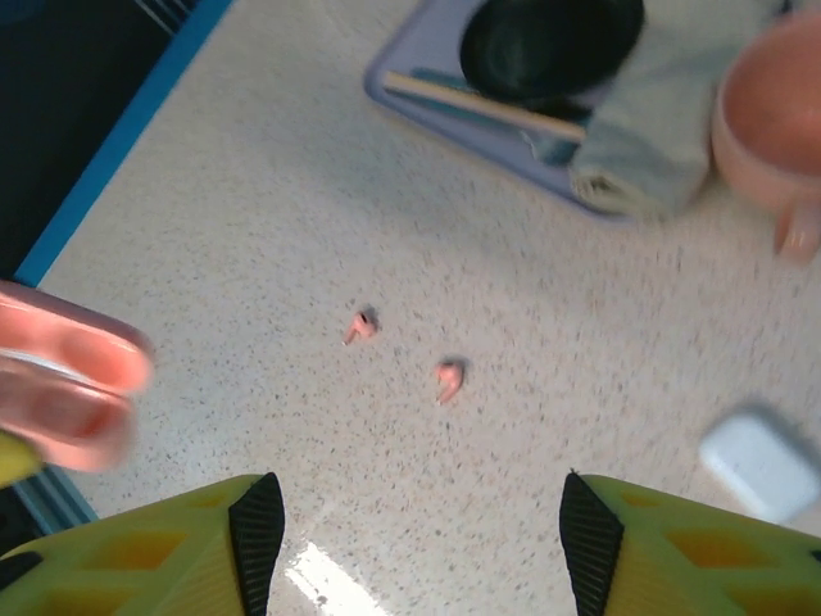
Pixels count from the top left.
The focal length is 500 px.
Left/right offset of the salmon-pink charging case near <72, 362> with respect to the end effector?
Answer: 105 mm to the left
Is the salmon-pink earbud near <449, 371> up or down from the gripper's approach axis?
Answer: down
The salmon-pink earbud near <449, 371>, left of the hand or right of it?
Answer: right
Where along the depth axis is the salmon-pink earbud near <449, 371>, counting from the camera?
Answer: about 371 mm
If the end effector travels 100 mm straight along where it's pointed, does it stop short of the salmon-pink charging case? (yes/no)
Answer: no
